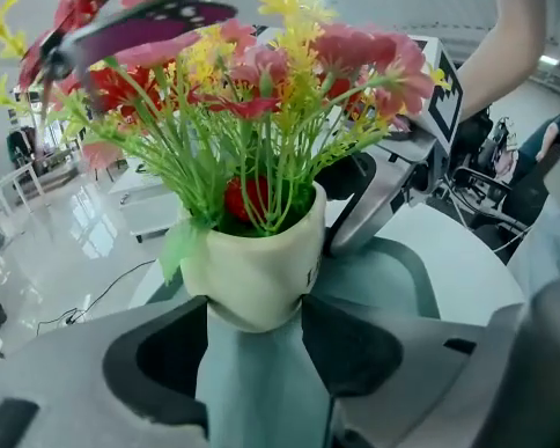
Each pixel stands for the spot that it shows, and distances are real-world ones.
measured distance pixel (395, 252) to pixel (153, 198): 48 inches.
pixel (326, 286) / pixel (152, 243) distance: 52 inches.
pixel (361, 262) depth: 7 inches.
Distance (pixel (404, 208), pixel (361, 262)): 7 inches.
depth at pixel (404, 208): 11 inches.
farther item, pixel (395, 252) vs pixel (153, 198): Pixel (153, 198).
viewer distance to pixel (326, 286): 6 inches.
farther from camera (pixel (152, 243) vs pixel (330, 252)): Pixel (152, 243).
